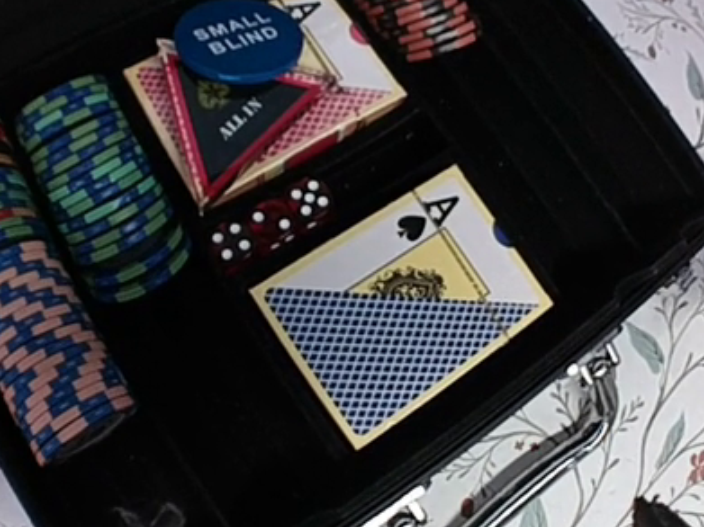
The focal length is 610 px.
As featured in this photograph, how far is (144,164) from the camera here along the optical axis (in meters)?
0.202

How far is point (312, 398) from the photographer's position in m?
0.199

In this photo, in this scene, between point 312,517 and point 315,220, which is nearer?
point 312,517

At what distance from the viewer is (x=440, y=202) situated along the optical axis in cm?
22.1

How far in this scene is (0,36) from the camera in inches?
7.64

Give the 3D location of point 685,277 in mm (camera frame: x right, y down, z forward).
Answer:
(156, 8, 260)

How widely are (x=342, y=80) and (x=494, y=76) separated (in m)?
0.067

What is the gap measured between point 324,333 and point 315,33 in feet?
0.384

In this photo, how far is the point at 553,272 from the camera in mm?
232

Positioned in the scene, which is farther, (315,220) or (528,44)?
(528,44)

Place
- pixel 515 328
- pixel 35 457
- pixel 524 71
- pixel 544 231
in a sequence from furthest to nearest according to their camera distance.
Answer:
pixel 524 71 → pixel 544 231 → pixel 515 328 → pixel 35 457

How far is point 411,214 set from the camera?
219 millimetres

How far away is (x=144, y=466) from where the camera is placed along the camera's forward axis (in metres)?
0.190

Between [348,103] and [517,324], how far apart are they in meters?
0.103

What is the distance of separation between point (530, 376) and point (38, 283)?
0.162m

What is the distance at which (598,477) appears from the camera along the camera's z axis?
23.1 cm

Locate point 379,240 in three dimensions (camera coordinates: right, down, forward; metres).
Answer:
(0.009, -0.008, 0.214)

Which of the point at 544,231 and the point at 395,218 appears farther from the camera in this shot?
the point at 544,231

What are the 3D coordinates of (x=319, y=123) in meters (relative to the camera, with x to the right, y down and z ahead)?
(-0.012, -0.051, 0.222)

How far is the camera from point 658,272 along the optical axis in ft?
0.705

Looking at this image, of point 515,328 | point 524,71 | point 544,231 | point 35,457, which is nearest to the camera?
point 35,457

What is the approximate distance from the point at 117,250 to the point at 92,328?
27 millimetres

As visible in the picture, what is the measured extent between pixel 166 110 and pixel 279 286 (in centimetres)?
7.7
